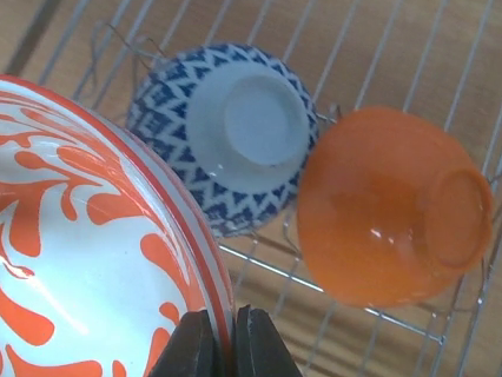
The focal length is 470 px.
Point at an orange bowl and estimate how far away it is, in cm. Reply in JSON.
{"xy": [389, 205], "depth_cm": 22.4}
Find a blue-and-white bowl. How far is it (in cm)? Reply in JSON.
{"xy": [230, 134], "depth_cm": 22.3}
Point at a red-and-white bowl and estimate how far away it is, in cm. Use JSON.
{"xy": [24, 283], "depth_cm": 14.4}
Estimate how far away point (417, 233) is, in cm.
21.9
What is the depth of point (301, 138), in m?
0.234
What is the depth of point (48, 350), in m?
0.141
